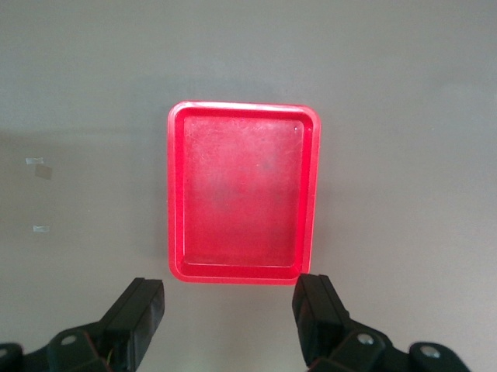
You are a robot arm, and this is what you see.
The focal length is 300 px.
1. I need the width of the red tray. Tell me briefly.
26.4 centimeters
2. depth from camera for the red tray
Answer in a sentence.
That's 55.6 centimeters.
